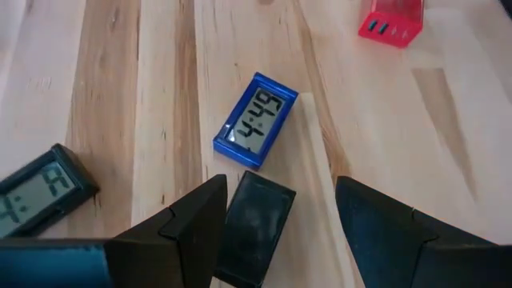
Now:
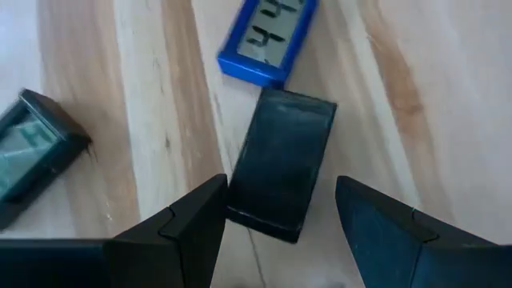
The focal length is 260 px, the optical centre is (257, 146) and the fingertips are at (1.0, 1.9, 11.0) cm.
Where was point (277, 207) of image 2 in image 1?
[245, 263]
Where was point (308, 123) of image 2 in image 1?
[274, 199]
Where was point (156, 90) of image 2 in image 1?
[160, 156]
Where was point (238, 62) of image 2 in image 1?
[227, 146]
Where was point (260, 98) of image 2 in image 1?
[242, 177]
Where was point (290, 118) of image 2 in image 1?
[262, 194]
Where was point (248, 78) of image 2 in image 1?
[233, 158]
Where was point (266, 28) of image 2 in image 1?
[251, 123]
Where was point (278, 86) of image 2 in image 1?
[254, 168]
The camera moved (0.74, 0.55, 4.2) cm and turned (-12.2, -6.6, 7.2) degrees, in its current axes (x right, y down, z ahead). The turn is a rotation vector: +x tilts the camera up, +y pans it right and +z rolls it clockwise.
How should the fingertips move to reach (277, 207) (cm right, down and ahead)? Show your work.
Match in image 1: (245, 263)
Lens distortion: small
With the camera's turn undone = (245, 263) rotated by (12.2, 6.6, -7.2) degrees = (285, 201)
Parallax in x = 285 − 277 = 8 px, too small to triangulate
Depth ≈ 10.4 cm
Right of the camera = (x − centre x) × depth ÷ focal length = (277 − 257) × 10.4 ÷ 260 = 0.8 cm
Down from the camera = (y − centre y) × depth ÷ focal length = (207 − 146) × 10.4 ÷ 260 = 2.4 cm
Offset = (right, down, depth) − fingertips = (0.8, 2.4, 10.4) − (1.0, 1.9, 11.0) = (-0.2, 0.5, -0.6) cm
Would closing now pinch that exact spot? yes
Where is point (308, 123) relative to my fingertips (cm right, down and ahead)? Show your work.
Match in image 1: (274, 199)
Lens distortion: small
With the camera's turn undone = (274, 199) rotated by (12.2, 6.6, -7.2) degrees = (307, 139)
Parallax in y = 139 − 123 = 16 px
Pixels from centre = 139 − 146 = -7 px
Depth = (focal length × move down − pixels from centre × move ahead) ÷ parallax = (260 × 0.55 − (-7) × 4.2) ÷ 16 = (143 − (-29.4)) ÷ 16 = 172.4 ÷ 16 = 10.8 cm
Right of the camera = (x − centre x) × depth ÷ focal length = (308 − 257) × 10.8 ÷ 260 = 2.1 cm
Down from the camera = (y − centre y) × depth ÷ focal length = (123 − 146) × 10.8 ÷ 260 = -1.0 cm
Offset = (right, down, depth) − fingertips = (2.1, -1.0, 10.8) − (1.0, 1.9, 11.0) = (1.1, -2.9, -0.2) cm
Would closing now pinch that exact spot? no
